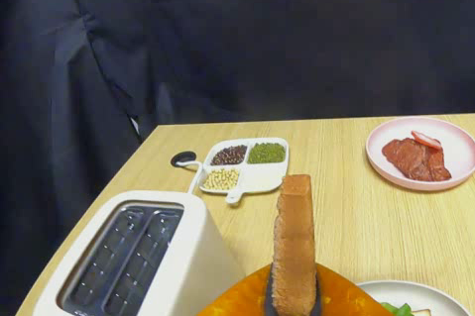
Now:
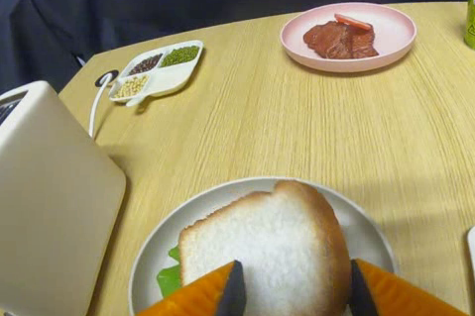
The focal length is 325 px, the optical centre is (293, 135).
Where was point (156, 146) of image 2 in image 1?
[261, 242]
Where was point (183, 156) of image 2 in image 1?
hidden
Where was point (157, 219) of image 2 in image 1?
hidden
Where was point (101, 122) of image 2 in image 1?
hidden
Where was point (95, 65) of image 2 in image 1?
[163, 139]
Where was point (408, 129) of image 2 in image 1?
out of view
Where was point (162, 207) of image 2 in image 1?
hidden
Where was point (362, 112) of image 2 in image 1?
[441, 224]
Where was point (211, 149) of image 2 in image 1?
[320, 251]
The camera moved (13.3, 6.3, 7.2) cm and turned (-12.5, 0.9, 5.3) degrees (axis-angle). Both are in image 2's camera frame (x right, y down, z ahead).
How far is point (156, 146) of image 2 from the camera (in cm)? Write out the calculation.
Match in image 1: (261, 242)
Lens distortion: too large to triangulate
Depth: about 37.6 cm
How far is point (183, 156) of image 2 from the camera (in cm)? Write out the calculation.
Match in image 1: hidden, so can't triangulate
Depth: about 35.6 cm
